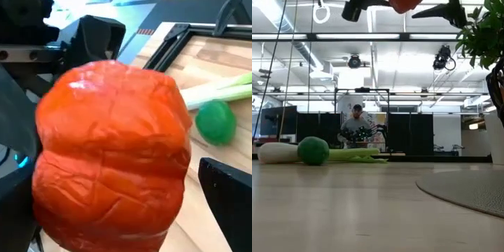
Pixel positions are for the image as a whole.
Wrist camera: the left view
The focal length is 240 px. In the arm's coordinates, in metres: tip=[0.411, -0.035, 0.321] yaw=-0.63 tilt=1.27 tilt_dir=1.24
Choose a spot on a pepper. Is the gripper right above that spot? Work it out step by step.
Pepper: pixel (110, 151)
Where the gripper would land: (127, 166)
Gap right in the image ≈ 0.020 m (measured in the arm's xy plane; from this camera angle, the point appears left of the landing spot)
Gap up in the image ≈ -0.022 m (measured in the arm's xy plane; from this camera angle, the point appears above the landing spot)
Image right, in the arm's axes = (cos(yaw), sin(yaw)) = (cos(-0.63), sin(-0.63)) = (0.808, -0.589)
Image up, in the arm's axes = (-sin(yaw), cos(yaw)) = (0.589, 0.808)
Move = gap right × image right + gap up × image up = 0.020 × (0.808, -0.589) + (-0.022) × (0.589, 0.808) = (0.003, -0.030) m
New position = tip + move = (0.411, -0.035) + (0.003, -0.030) = (0.414, -0.065) m
Length of the move = √(0.003² + (-0.030)²) = 0.030 m
Lined up (within 0.02 m)? 0.030 ≥ 0.02, so no
